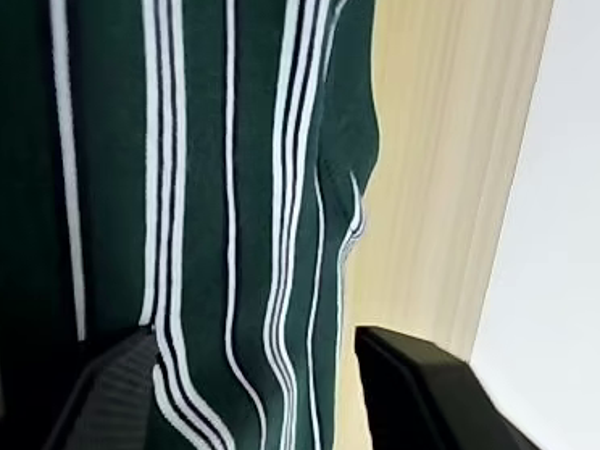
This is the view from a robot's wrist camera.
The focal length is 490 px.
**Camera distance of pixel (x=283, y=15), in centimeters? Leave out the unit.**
12.1

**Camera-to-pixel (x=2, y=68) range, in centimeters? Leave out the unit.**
6.7

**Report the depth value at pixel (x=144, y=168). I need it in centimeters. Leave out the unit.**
9.2

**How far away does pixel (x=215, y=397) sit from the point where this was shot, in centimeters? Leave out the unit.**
12.2

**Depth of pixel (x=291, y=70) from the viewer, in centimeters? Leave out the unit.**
12.9

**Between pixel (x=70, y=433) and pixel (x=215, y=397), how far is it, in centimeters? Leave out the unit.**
6.6

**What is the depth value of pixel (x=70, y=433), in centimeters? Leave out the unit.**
5.9

